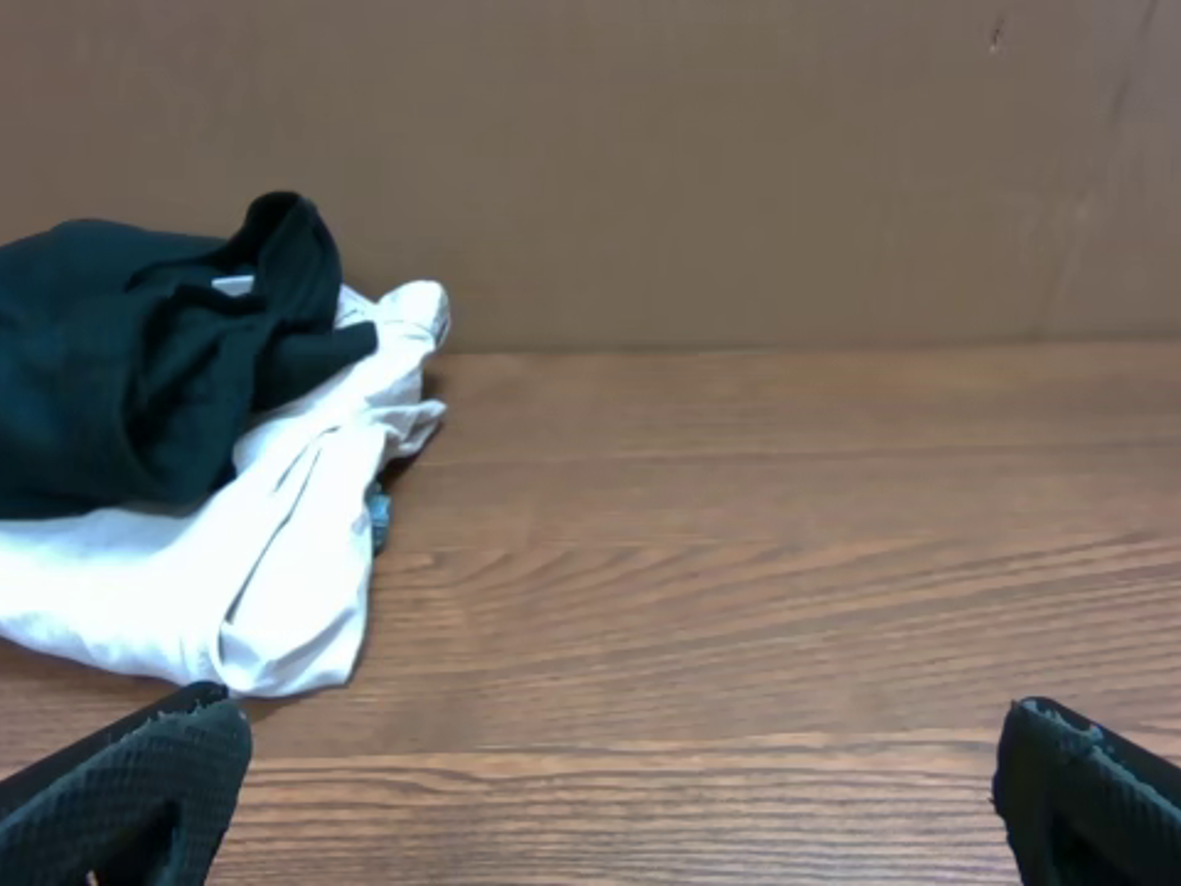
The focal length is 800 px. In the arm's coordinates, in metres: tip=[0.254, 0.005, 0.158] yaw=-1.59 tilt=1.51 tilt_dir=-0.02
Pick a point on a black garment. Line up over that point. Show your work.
Black garment: at (67, 358)
Going straight down, the gripper lands: below the image
Error right in the image ≈ -0.213 m
Error up in the image ≈ 0.214 m
Image right, in the arm's axes = (cos(yaw), sin(yaw)) = (cos(-1.59), sin(-1.59)) = (-0.019, -1.000)
Image up, in the arm's axes = (-sin(yaw), cos(yaw)) = (1.000, -0.019)
Move = error right * image right + error up * image up = -0.213 * (-0.019, -1.000) + 0.214 * (1.000, -0.019) = (0.218, 0.209) m
Target = tip + move = (0.254, 0.005) + (0.218, 0.209) = (0.472, 0.214) m
Length of the move = sqrt(0.218^2 + 0.209^2) = 0.302 m
Lined up before the move (within 0.02 m)? 0.302 >= 0.02, so no
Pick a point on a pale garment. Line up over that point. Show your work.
Pale garment: at (230, 554)
Going straight down, the gripper lands: below the image
Error right in the image ≈ -0.163 m
Error up in the image ≈ 0.198 m
Image right, in the arm's axes = (cos(yaw), sin(yaw)) = (cos(-1.59), sin(-1.59)) = (-0.019, -1.000)
Image up, in the arm's axes = (-sin(yaw), cos(yaw)) = (1.000, -0.019)
Move = error right * image right + error up * image up = -0.163 * (-0.019, -1.000) + 0.198 * (1.000, -0.019) = (0.201, 0.159) m
Target = tip + move = (0.254, 0.005) + (0.201, 0.159) = (0.455, 0.164) m
Length of the move = sqrt(0.201^2 + 0.159^2) = 0.256 m
Lined up before the move (within 0.02 m)? 0.256 >= 0.02, so no
